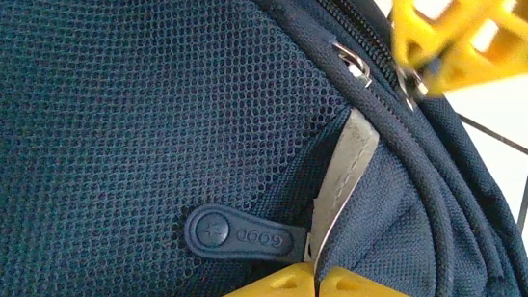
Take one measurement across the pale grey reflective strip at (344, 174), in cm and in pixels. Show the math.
True span: about 3.6 cm
Opposite edges: (309, 261), (367, 120)
Apparent span = sqrt((367 - 309)^2 + (261 - 120)^2) = 152 px
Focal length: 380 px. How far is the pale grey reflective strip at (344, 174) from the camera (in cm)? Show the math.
Distance from the camera = focal length * true span / apparent span = 380 * 3.6 / 152 = 9.0 cm
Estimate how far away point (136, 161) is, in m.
0.090
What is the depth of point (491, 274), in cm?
11.1
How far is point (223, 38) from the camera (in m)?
0.096
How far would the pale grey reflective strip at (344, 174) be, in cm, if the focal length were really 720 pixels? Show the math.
Distance from the camera = focal length * true span / apparent span = 720 * 3.6 / 152 = 17.1 cm
